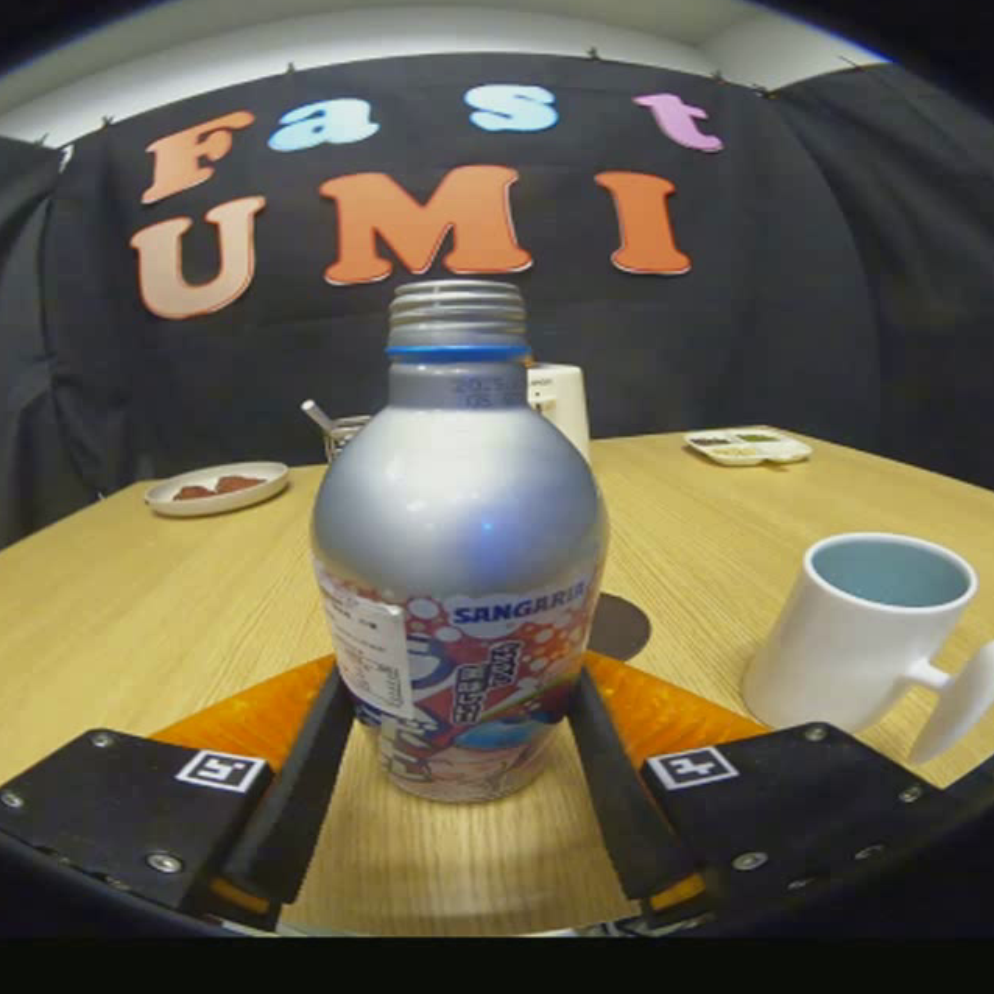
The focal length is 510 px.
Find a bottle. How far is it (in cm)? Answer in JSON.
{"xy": [458, 555], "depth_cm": 8.6}
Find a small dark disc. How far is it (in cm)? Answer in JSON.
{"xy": [622, 627], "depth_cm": 23.7}
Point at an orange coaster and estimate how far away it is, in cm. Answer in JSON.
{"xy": [681, 711], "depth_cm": 9.5}
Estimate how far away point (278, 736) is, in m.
0.09
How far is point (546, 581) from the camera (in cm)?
9.0
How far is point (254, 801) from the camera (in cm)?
6.7
